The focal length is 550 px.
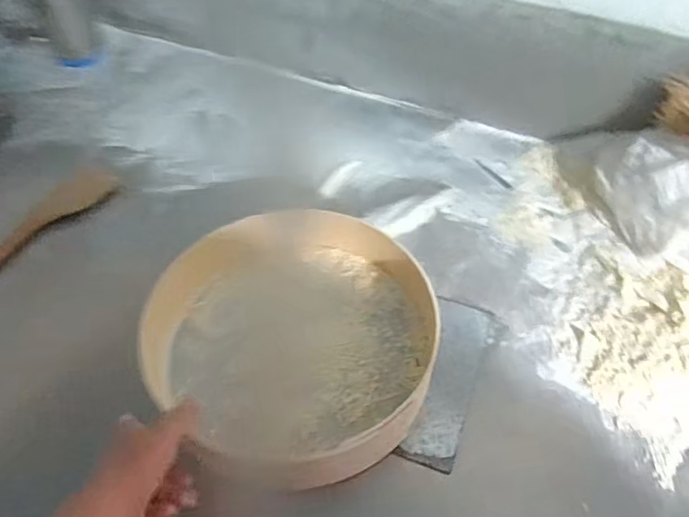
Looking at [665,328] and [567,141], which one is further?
[567,141]

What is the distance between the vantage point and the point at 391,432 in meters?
0.557

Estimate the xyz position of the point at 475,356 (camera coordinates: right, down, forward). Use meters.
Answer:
(0.148, 0.110, 0.619)

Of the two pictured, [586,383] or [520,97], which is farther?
[520,97]

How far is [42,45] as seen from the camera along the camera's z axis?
1064 millimetres

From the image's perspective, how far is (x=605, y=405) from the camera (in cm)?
58.8

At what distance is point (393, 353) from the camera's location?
0.608 m

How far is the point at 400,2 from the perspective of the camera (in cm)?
76.5

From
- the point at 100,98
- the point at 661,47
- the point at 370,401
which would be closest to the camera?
the point at 370,401

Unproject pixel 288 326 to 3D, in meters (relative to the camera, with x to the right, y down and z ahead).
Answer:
(-0.064, 0.077, 0.623)

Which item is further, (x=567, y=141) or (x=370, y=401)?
(x=567, y=141)

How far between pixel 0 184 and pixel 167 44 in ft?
1.320

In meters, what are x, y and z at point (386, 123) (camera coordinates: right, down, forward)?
(0.066, -0.214, 0.868)

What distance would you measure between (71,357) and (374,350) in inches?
14.79

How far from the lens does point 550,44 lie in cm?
71.1

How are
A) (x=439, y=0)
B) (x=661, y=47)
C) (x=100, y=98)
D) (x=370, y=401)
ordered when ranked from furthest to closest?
(x=100, y=98) → (x=439, y=0) → (x=661, y=47) → (x=370, y=401)

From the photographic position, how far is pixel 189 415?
479 mm

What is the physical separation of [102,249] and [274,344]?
27.8 cm

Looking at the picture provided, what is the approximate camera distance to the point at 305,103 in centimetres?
89.2

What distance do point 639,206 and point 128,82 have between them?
823 millimetres

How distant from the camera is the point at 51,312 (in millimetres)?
676

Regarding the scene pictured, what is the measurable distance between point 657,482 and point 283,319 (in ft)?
1.363

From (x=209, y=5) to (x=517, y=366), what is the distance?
2.431 ft
